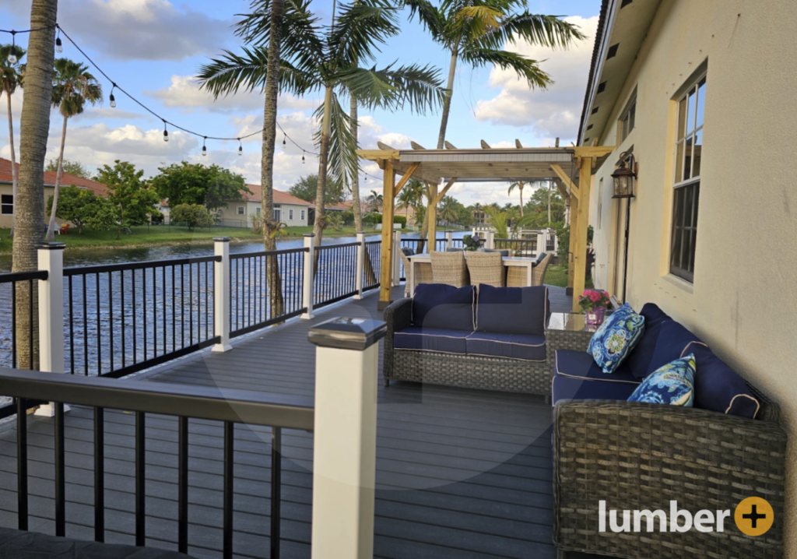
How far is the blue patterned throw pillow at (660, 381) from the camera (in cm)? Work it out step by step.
Opposite edges: (627, 398), (693, 398)
Actual span ≈ 26.5 cm
Apparent span = 693 − 627 = 66 px
Focal length ≈ 550 px
Depth = focal length × actual span / apparent span = 550 × 26.5 / 66 = 220.8 cm
